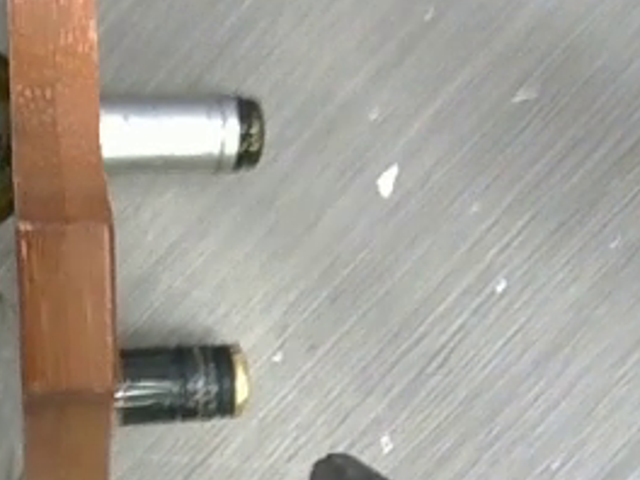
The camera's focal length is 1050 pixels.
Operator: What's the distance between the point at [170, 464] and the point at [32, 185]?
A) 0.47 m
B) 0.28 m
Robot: B) 0.28 m
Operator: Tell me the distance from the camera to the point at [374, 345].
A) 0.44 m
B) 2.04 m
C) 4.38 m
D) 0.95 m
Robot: A) 0.44 m
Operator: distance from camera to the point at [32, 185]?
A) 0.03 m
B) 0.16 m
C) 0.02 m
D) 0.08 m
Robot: B) 0.16 m
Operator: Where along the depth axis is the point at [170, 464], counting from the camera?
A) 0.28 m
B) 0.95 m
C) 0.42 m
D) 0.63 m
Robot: C) 0.42 m
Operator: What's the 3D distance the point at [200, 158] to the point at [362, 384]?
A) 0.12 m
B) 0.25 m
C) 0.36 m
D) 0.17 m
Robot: A) 0.12 m
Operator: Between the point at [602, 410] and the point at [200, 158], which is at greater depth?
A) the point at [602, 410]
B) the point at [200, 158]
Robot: A) the point at [602, 410]
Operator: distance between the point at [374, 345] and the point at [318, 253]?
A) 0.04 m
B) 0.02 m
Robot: A) 0.04 m
